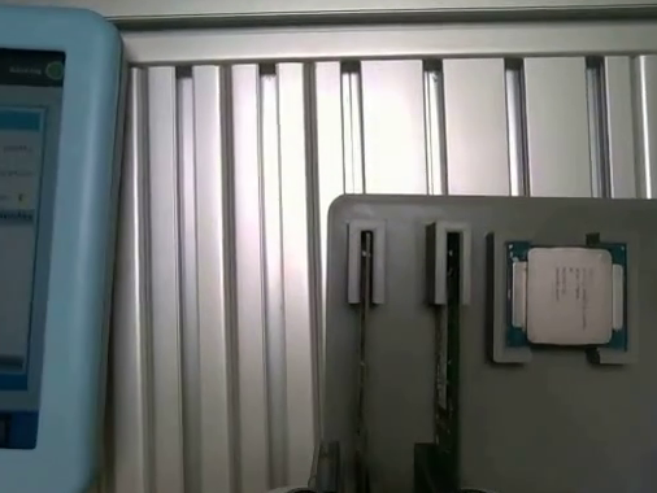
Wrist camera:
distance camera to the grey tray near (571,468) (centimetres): 23
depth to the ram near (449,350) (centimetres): 21
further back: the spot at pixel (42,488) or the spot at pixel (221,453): spot at pixel (221,453)
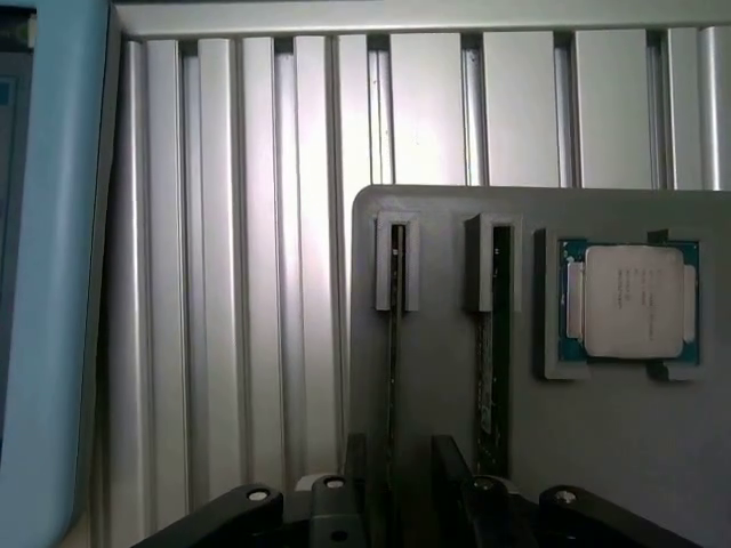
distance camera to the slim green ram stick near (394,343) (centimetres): 17
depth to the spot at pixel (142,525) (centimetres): 18
